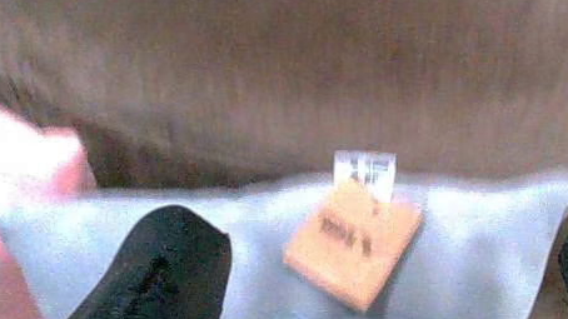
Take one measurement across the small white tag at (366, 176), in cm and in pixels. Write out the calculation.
Actual size ≈ 2.7 cm
Edges: (335, 175), (395, 177)
Size in pixels = √((395 − 335)² + (177 − 175)²) = 60 px
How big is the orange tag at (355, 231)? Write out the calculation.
Actual size ≈ 4.4 cm
Edges: (321, 288), (375, 199)
Size in pixels = √((375 − 321)² + (288 − 199)²) = 104 px
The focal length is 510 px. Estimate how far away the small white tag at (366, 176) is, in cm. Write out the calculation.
Depth = focal length × actual size ÷ size in pixels = 510 × 2.7 ÷ 60 = 22.9 cm
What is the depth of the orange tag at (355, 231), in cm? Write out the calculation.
Depth = focal length × actual size ÷ size in pixels = 510 × 4.4 ÷ 104 = 21.6 cm
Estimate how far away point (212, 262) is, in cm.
9.3
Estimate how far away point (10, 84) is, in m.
0.34
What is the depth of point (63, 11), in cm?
32.8
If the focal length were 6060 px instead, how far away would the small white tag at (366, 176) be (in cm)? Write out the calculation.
Depth = focal length × actual size ÷ size in pixels = 6060 × 2.7 ÷ 60 = 272.7 cm
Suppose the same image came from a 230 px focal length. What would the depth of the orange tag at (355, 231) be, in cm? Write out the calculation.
Depth = focal length × actual size ÷ size in pixels = 230 × 4.4 ÷ 104 = 9.7 cm
